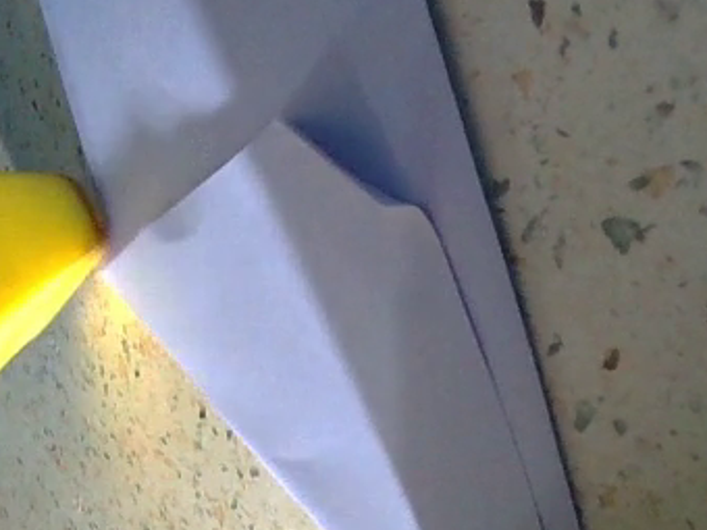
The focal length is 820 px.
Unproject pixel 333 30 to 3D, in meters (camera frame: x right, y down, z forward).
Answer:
(-0.002, -0.026, 0.094)

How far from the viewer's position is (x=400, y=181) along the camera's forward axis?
3.52 inches

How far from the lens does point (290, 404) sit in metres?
0.115

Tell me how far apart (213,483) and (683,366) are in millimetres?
100

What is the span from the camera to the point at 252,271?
0.113 metres

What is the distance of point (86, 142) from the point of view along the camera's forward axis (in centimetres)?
15.8

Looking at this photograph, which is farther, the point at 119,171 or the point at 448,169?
the point at 119,171

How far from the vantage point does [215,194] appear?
0.385 ft

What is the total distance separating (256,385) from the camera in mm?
122

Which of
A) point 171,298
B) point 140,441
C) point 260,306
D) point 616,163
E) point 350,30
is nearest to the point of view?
point 616,163

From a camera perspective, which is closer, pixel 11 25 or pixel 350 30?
pixel 350 30

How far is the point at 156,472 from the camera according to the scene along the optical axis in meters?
0.167

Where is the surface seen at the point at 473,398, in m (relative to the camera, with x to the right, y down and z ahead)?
(0.013, 0.014, 0.086)

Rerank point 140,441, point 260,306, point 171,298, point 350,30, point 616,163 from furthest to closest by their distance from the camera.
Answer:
point 140,441 > point 171,298 > point 260,306 > point 350,30 > point 616,163

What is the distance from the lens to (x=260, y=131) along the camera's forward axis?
10.6 cm

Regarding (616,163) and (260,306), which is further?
(260,306)

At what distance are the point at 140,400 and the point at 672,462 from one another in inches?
4.76

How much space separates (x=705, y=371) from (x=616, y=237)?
14 millimetres

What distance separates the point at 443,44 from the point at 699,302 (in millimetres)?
37

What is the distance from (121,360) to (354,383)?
0.084 meters

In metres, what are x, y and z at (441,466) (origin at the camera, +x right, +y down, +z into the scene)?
(0.010, 0.023, 0.091)

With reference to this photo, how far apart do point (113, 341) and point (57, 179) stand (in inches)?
1.37

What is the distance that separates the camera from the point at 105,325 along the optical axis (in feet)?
0.567
